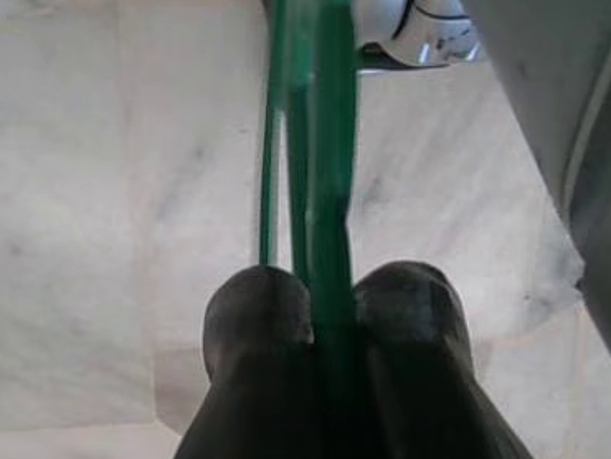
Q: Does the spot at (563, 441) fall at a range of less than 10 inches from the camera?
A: No.
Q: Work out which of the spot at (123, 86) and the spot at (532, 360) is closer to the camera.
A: The spot at (123, 86).
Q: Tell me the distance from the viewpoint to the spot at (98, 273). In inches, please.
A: Approx. 23.9 inches.
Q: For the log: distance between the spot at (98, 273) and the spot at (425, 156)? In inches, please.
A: Approx. 12.5 inches.
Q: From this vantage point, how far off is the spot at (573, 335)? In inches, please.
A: Approx. 26.5 inches.
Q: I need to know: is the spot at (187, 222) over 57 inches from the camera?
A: No.
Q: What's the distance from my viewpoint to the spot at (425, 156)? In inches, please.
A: Approx. 23.9 inches.
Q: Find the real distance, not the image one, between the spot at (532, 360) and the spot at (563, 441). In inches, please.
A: Approx. 4.7 inches.
